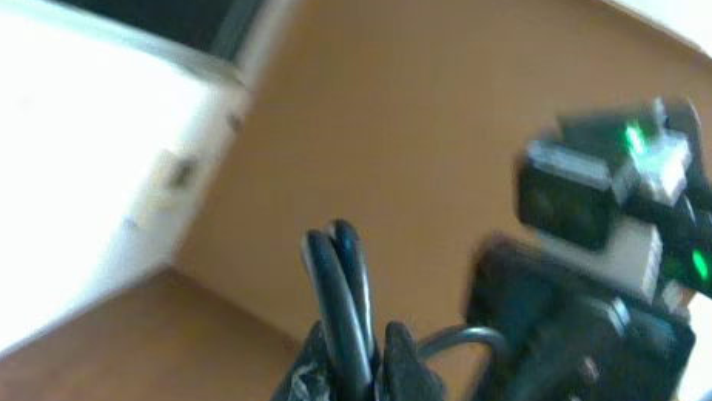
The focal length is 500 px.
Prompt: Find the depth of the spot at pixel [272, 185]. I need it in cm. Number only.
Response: 95.5

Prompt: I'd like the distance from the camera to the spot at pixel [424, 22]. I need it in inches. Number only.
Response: 34.3

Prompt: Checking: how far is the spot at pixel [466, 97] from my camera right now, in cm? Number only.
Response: 87.7

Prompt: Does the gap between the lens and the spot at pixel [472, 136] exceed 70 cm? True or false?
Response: True

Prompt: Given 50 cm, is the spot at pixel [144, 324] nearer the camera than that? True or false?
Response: False

